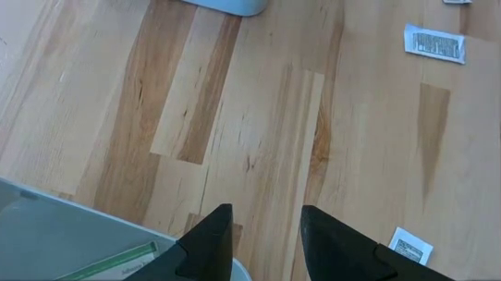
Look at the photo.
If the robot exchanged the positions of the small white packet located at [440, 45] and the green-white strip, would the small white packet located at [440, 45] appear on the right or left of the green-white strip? Left.
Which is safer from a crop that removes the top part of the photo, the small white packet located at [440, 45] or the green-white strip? The green-white strip.
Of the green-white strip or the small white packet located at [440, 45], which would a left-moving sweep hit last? The green-white strip.
